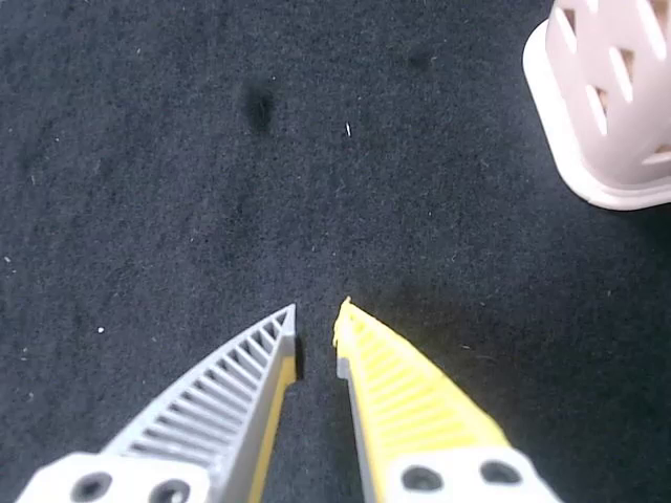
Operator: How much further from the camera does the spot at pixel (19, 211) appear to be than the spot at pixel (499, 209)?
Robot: 31 mm
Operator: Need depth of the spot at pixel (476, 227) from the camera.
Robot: 154 mm
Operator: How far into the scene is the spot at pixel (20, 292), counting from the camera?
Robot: 176 mm
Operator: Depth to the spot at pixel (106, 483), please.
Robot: 73 mm
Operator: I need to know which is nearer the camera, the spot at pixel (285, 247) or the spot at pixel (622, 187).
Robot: the spot at pixel (622, 187)
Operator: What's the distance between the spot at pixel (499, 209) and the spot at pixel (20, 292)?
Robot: 172 mm
